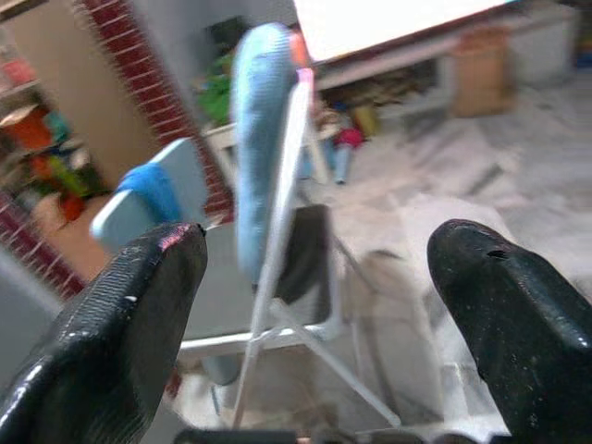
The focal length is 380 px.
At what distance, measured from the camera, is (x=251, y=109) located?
550 millimetres

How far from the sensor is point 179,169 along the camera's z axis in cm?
92.5

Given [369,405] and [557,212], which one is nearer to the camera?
[369,405]

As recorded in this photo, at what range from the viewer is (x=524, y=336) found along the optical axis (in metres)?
0.07

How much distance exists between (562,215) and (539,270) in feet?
4.30

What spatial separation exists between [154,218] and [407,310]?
2.350 ft

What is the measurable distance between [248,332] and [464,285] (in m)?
0.63

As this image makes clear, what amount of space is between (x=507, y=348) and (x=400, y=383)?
0.95m

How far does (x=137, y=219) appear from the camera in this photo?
814 mm

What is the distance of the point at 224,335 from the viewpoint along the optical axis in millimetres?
686

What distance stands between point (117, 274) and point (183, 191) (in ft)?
2.96

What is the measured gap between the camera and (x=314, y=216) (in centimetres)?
89.1

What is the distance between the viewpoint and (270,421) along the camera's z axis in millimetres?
952

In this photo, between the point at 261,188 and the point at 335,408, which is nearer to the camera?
the point at 261,188

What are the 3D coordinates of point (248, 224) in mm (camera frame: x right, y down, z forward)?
(-82, 1, 612)

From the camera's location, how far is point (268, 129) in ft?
1.83

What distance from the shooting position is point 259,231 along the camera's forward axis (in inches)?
23.94

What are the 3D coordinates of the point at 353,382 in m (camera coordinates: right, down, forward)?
(0.105, 0.306, 0.728)

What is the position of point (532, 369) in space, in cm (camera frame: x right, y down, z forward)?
(4.0, 2.5, 6.4)

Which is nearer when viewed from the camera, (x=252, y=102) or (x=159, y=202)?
(x=252, y=102)

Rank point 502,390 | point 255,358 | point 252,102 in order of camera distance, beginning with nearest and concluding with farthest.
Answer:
1. point 502,390
2. point 252,102
3. point 255,358

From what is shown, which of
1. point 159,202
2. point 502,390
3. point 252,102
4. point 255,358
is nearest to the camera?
point 502,390

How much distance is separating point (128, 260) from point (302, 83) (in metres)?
0.56
